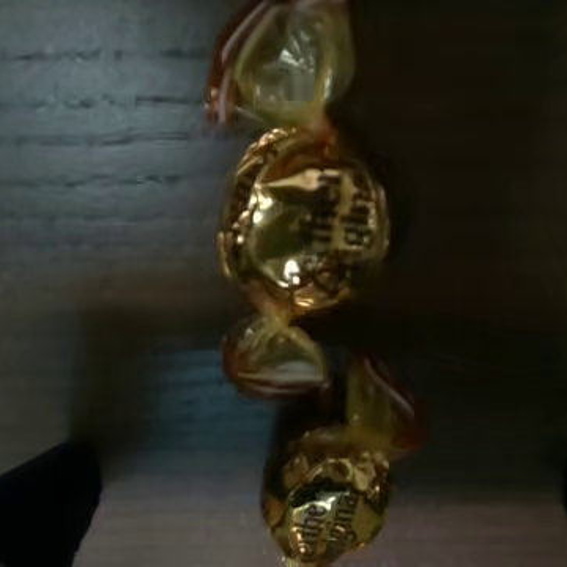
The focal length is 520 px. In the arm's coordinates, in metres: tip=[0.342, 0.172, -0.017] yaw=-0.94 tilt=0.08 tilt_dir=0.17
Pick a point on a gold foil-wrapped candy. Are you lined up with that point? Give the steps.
Gold foil-wrapped candy: pixel (284, 63)
Spot straight below the gripper: (337, 446)
Error right in the image ≈ -0.008 m
Error up in the image ≈ 0.068 m
Image right, in the arm's axes = (cos(yaw), sin(yaw)) = (cos(-0.94), sin(-0.94)) = (0.590, -0.808)
Image up, in the arm's axes = (-sin(yaw), cos(yaw)) = (0.808, 0.590)
Move = error right × image right + error up × image up = -0.008 × (0.590, -0.808) + 0.068 × (0.808, 0.590) = (0.050, 0.047) m
Goal = tip + move = (0.342, 0.172) + (0.050, 0.047) = (0.392, 0.219) m
Distance to move = √(0.050² + 0.047²) = 0.069 m
Lined up (within 0.02 m)? 0.069 ≥ 0.02, so no
